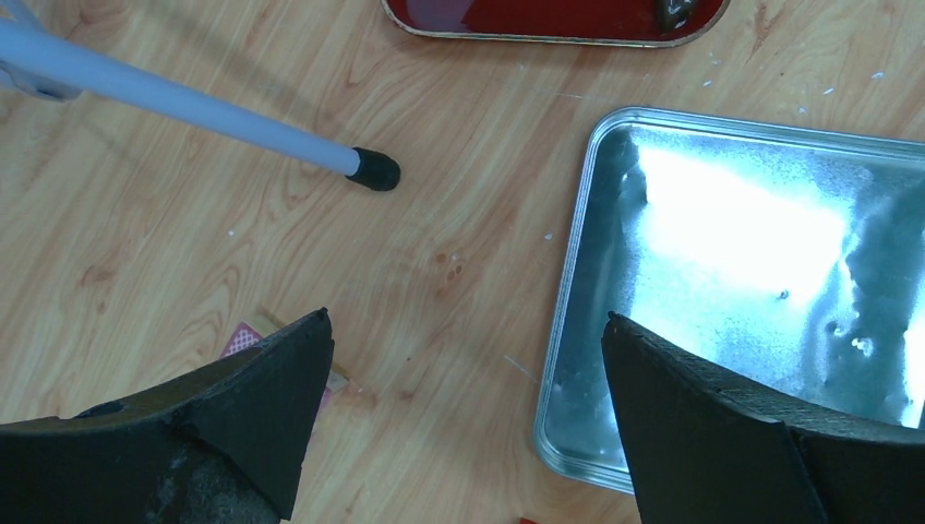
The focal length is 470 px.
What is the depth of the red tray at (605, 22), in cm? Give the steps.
Physical size ≈ 15.7 cm
Edge pixels: (397, 23), (715, 23)
Apparent size = 715 - 397 = 318 px
Distance from the camera = focal length · physical size / apparent size = 470 · 15.7 / 318 = 23.2 cm
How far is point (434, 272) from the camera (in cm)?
25.6
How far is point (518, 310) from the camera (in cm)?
24.9
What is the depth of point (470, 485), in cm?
25.6
